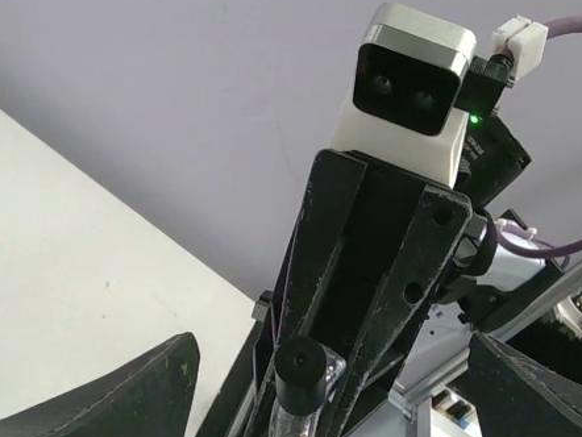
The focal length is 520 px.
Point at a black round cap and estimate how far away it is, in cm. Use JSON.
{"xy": [300, 358], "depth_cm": 15.2}
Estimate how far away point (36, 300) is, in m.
0.622
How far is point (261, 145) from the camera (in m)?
0.809
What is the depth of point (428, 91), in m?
0.204
